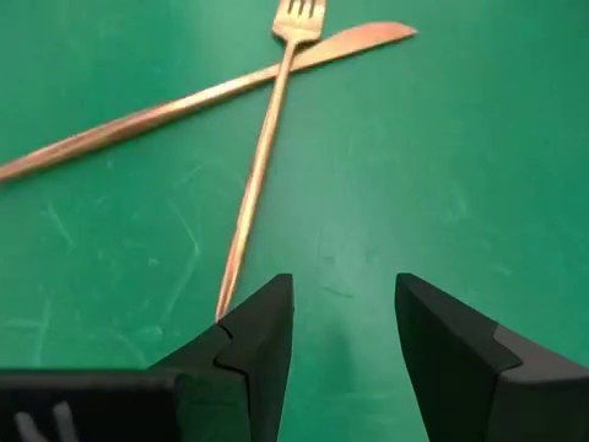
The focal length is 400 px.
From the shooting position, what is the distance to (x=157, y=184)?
0.570ft

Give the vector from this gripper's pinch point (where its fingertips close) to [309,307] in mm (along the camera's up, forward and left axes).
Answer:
(-16, 50, 8)

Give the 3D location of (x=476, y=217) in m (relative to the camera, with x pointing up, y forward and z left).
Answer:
(0.001, 0.172, -0.080)

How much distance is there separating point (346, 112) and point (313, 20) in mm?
54

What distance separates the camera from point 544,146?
0.184m

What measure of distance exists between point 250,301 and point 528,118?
173mm

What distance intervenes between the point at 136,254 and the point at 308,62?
119 millimetres

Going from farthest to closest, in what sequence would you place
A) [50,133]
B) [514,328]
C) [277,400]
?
[50,133], [514,328], [277,400]

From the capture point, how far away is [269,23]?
20.3 cm

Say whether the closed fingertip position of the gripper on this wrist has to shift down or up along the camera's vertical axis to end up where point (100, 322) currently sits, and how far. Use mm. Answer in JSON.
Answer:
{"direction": "down", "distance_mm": 20}

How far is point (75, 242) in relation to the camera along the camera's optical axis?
165 mm

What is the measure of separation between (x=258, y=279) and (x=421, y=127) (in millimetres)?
103

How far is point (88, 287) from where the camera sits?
0.523 feet

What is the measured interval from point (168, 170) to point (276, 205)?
0.050 m

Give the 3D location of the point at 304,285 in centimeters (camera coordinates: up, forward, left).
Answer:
(-2.6, 16.1, -0.4)

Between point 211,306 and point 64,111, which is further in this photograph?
point 64,111

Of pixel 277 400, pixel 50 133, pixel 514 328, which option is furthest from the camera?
pixel 50 133

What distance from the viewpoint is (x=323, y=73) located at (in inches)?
7.64

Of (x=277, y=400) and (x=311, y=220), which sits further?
(x=311, y=220)

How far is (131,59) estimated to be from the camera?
0.194 meters

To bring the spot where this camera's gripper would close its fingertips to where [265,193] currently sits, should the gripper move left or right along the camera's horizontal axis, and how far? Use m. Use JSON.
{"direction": "left", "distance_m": 0.027}

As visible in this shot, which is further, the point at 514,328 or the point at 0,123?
the point at 0,123

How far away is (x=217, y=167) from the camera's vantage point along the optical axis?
0.177 metres

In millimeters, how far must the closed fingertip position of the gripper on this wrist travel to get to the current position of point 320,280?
54

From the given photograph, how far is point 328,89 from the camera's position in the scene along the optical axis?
191mm

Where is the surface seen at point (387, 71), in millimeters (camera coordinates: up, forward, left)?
(74, 195, -46)

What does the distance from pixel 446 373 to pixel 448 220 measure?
0.108 meters
